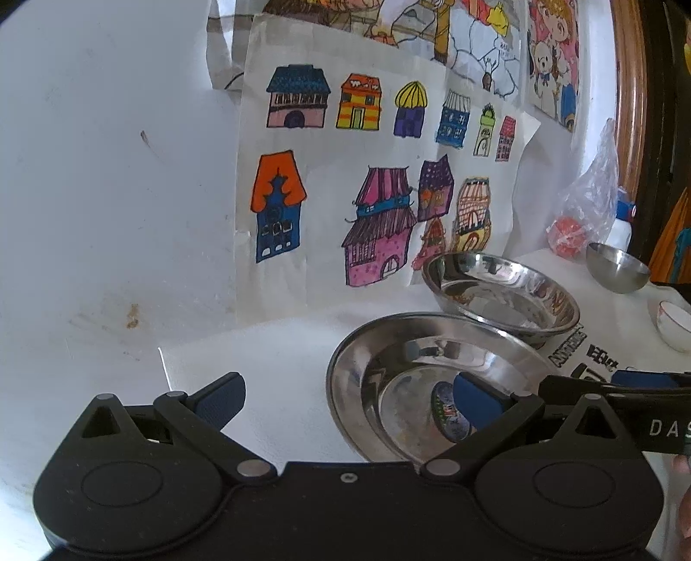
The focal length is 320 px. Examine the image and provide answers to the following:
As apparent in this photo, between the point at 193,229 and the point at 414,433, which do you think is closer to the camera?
the point at 414,433

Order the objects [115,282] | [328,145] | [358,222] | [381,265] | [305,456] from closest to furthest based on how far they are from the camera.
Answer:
1. [305,456]
2. [115,282]
3. [328,145]
4. [358,222]
5. [381,265]

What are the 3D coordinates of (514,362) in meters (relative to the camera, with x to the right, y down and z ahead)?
(0.116, 0.045, 0.202)

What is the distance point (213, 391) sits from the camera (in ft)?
0.333

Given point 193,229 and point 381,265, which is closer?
point 193,229

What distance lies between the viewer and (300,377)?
0.205 m

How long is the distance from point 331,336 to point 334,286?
54 mm

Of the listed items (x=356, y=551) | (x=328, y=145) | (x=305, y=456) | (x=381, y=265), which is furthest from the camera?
(x=381, y=265)

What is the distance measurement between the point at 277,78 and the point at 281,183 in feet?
0.252

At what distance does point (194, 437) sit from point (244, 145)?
0.183 metres

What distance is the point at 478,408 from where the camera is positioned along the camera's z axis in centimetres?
11.0

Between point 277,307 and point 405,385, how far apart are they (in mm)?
123

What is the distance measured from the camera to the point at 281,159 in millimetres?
208

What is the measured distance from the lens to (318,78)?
190 millimetres

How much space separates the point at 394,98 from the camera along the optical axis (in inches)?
9.10

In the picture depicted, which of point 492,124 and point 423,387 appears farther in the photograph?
point 492,124

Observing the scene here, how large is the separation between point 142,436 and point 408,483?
64 millimetres

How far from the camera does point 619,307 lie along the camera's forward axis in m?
0.333

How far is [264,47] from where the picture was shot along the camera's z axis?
0.159 meters

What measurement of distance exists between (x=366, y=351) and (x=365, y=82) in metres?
0.200

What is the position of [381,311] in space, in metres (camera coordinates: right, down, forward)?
(0.029, 0.012, 0.283)

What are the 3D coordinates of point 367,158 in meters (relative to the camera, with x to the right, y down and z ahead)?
(0.016, -0.114, 0.245)

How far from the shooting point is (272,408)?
17.9cm
